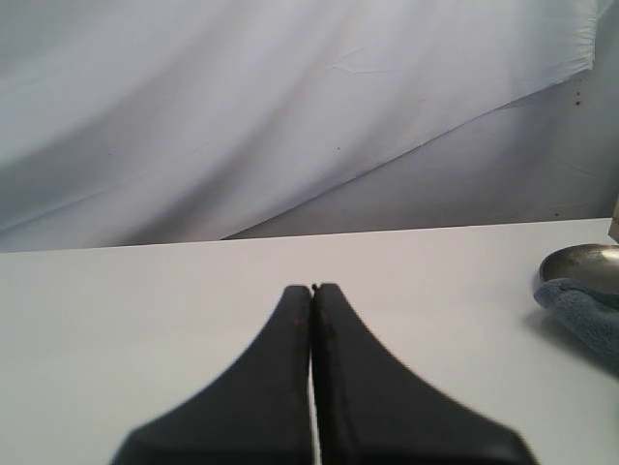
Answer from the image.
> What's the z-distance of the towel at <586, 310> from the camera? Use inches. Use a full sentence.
Looking through the camera, the towel at <586, 310> is about 13.5 in away.
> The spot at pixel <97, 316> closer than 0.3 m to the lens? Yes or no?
No.
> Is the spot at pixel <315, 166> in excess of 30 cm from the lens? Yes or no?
Yes.
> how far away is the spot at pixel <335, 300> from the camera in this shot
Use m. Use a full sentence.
The estimated depth of the spot at pixel <335, 300> from the camera is 0.110 m.
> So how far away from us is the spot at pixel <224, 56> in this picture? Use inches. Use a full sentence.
Along the camera's viewing axis, the spot at pixel <224, 56> is 24.7 in out.
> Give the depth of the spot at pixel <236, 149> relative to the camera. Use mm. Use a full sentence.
The camera is separated from the spot at pixel <236, 149> by 687 mm.
